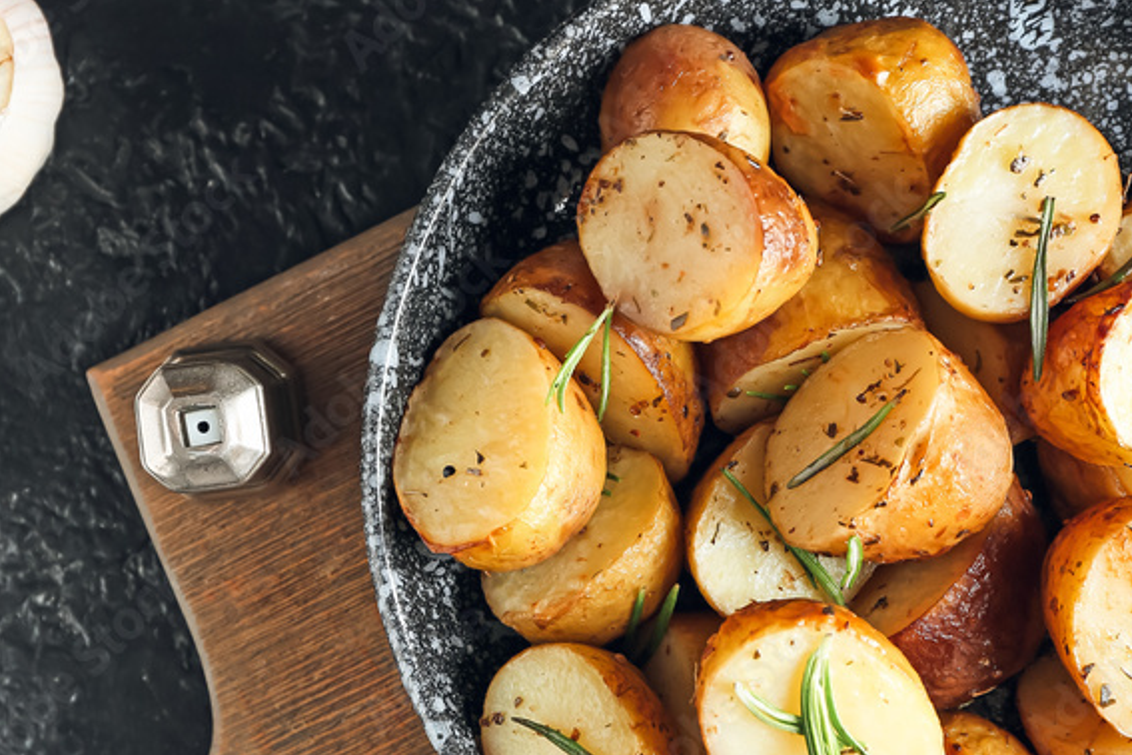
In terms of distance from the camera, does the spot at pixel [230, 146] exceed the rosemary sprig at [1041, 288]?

Yep

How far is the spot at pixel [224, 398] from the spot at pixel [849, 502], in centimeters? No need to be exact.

13 cm

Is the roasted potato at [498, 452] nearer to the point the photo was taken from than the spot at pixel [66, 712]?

Yep

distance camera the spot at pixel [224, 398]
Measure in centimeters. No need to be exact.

39 cm

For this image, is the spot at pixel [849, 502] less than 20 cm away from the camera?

Nope

